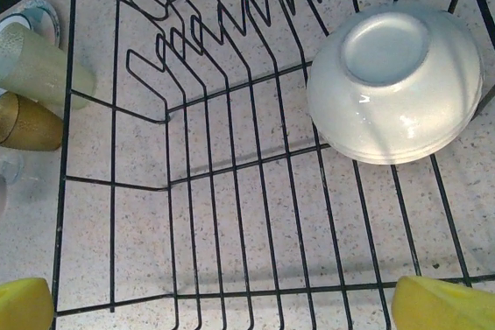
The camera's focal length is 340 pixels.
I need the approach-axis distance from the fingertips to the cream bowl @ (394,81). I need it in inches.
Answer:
5 in
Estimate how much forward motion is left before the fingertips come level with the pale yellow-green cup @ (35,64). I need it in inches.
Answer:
13 in
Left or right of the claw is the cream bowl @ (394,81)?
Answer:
right
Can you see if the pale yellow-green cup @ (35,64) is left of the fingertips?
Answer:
yes
